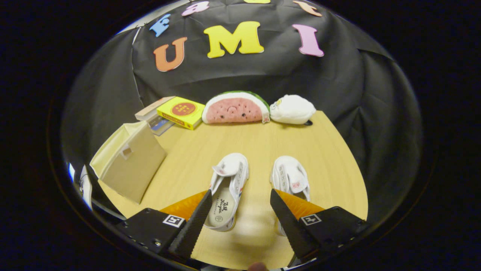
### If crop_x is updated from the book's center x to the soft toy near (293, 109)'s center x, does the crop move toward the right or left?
right

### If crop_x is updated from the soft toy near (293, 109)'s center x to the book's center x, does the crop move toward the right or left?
left

